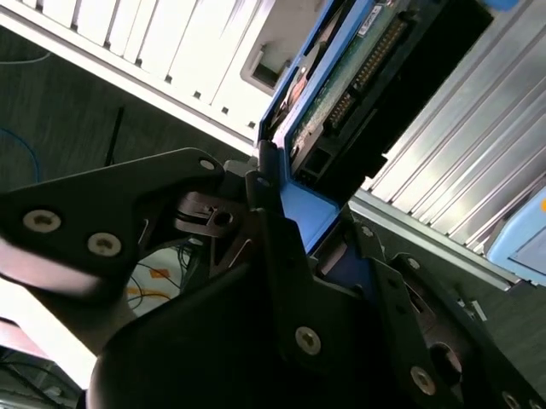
(1) Estimate how far from the lens the surface at (270, 82) is.
Solution: Looking through the camera, the surface at (270, 82) is about 0.391 m away.
(2) Need the closer of the surface at (247, 64) and the surface at (101, 121) to the camera.
Solution: Weighing the surface at (247, 64) against the surface at (101, 121) for camera distance, the nearer is the surface at (247, 64).
(3) If I drew a straight line from the surface at (247, 64) to the surface at (304, 175), how long would it be?
Solution: The 3D distance between the surface at (247, 64) and the surface at (304, 175) comes to 0.318 m.
